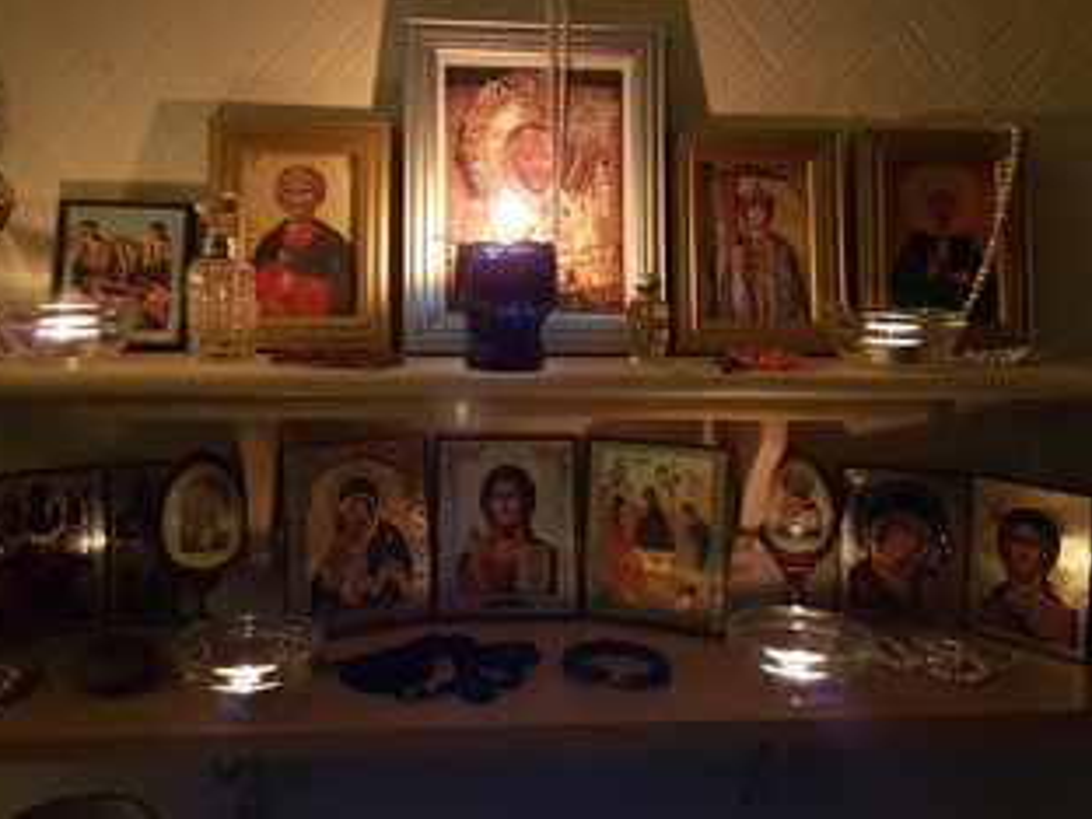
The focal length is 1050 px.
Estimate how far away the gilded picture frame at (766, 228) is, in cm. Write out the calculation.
Edge pixels: (752, 128), (752, 348)
Physical span ≈ 16.3 cm
Apparent span = 348 − 128 = 220 px
Distance from the camera = focal length × physical span ÷ apparent span = 1050 × 16.3 ÷ 220 = 77.8 cm
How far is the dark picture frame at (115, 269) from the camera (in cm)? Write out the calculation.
Edge pixels: (131, 200), (131, 346)
Physical span ≈ 10.1 cm
Apparent span = 346 − 200 = 146 px
Distance from the camera = focal length × physical span ÷ apparent span = 1050 × 10.1 ÷ 146 = 72.6 cm
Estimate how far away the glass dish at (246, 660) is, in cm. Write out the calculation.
Edge pixels: (171, 657), (318, 657)
Physical span ≈ 9.0 cm
Apparent span = 318 − 171 = 147 px
Distance from the camera = focal length × physical span ÷ apparent span = 1050 × 9.0 ÷ 147 = 64.3 cm
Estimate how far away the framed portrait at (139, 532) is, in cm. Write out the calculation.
Edge pixels: (140, 463), (141, 622)
Physical span ≈ 11.7 cm
Apparent span = √((141 − 140)² + (622 − 463)²) = 159 px
Distance from the camera = focal length × physical span ÷ apparent span = 1050 × 11.7 ÷ 159 = 77.3 cm
